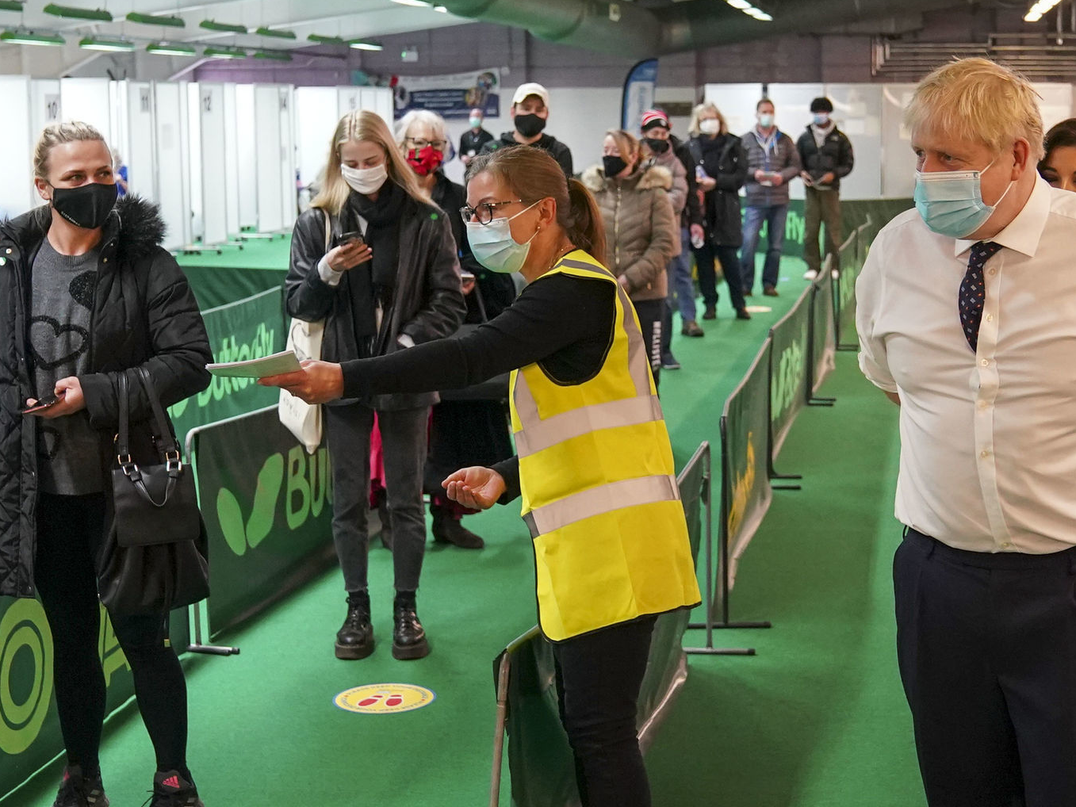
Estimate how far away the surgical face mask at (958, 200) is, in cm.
311.5
